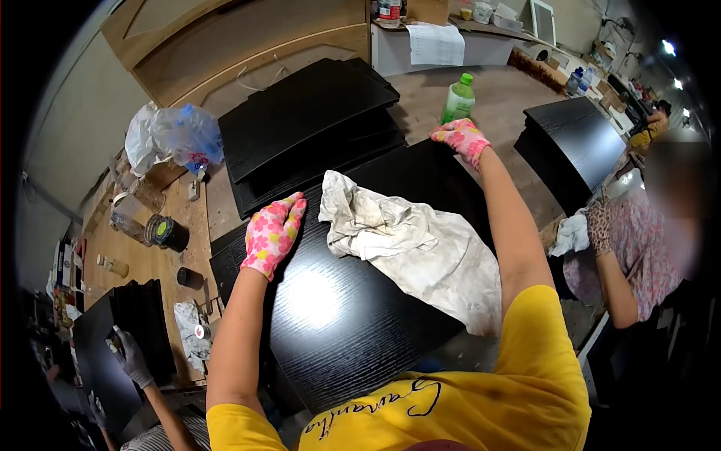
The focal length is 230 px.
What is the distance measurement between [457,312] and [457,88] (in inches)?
23.71

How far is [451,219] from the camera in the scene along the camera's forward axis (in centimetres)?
32.1

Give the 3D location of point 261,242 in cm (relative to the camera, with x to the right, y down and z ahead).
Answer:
(-15.3, 1.0, 30.7)

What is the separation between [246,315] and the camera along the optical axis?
265 mm

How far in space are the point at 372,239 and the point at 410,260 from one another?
2.50 inches

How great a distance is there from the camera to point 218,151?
0.617 metres

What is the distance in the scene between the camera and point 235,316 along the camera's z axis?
0.857ft

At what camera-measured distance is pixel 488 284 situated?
31.6 centimetres

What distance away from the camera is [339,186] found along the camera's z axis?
32.5 centimetres

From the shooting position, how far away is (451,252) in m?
0.322

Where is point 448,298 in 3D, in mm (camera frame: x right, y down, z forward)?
(116, 92, 314)

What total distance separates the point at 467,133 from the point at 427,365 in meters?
0.556

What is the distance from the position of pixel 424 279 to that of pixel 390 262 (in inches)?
2.21

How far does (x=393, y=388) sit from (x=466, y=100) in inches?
26.06

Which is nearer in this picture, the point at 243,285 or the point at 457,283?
the point at 243,285

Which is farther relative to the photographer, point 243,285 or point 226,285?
point 226,285

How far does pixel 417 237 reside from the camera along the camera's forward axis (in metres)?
0.336

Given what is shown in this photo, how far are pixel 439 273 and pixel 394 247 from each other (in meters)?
0.075

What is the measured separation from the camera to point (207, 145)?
0.553m

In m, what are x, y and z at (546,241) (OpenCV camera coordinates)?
(0.509, 0.019, 0.520)
